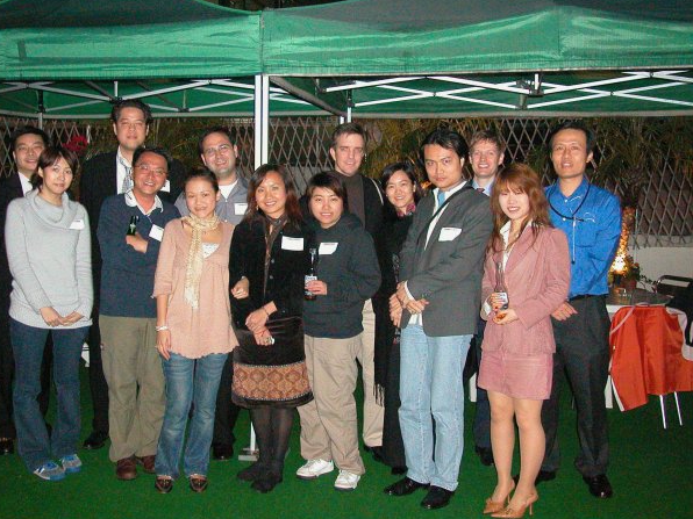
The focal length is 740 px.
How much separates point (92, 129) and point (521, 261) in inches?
300

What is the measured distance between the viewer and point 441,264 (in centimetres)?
300

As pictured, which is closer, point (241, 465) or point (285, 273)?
point (285, 273)

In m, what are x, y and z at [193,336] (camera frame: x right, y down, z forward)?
(-0.66, 0.33, 3.17)

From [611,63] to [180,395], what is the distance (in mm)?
2341

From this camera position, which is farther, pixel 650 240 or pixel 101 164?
pixel 650 240

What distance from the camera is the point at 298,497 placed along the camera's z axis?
330 cm

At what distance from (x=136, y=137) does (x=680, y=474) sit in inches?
125

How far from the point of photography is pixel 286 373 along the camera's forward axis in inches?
126

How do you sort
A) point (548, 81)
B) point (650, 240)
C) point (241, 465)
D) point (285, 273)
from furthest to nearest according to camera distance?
point (650, 240), point (548, 81), point (241, 465), point (285, 273)

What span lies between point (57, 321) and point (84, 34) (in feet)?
4.38

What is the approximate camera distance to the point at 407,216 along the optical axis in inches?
138

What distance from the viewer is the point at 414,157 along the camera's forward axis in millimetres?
7896

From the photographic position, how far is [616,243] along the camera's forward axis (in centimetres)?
332

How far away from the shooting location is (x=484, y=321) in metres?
3.42

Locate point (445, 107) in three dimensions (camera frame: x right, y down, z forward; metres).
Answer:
(0.81, -1.25, 6.03)

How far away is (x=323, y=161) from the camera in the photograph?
9081 millimetres

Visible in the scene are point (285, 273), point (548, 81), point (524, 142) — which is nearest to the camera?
point (285, 273)

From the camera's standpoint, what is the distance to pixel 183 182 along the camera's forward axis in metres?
3.98

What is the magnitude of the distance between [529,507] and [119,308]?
1994mm

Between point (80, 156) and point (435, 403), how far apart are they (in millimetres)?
6149

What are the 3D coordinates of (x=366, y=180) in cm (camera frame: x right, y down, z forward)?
(10, -40, 368)

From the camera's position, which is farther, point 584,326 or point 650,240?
point 650,240
